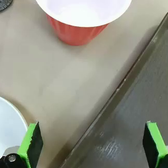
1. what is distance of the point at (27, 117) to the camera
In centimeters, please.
23.9
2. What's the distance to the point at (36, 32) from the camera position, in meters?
0.254
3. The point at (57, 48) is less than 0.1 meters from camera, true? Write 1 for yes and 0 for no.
0
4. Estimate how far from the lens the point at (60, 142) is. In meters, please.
0.240
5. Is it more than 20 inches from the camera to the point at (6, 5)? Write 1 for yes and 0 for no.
0
